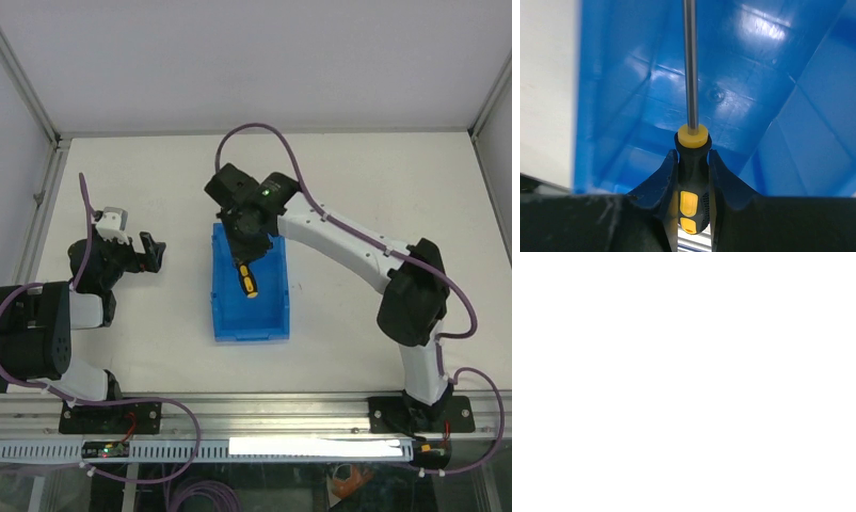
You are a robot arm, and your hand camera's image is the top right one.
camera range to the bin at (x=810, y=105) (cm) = 17.1
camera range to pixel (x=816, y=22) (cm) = 17.4
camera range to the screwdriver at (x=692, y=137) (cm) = 12.3
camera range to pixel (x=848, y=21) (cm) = 15.5
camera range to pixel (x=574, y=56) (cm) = 22.5
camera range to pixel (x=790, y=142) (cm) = 18.5
